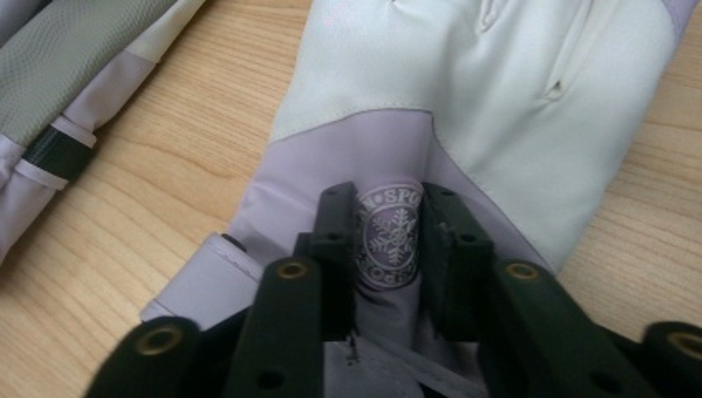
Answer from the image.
The span of the round snowflake badge from edge to edge is 14 millimeters.
In the real scene, the glove at column 479, row 97 and the round snowflake badge at column 386, row 261 are separated by 56 millimeters, point to point.
The span of the round snowflake badge along its longest direction is 27 millimeters.
The distance between the lens and the round snowflake badge is 93 millimeters.
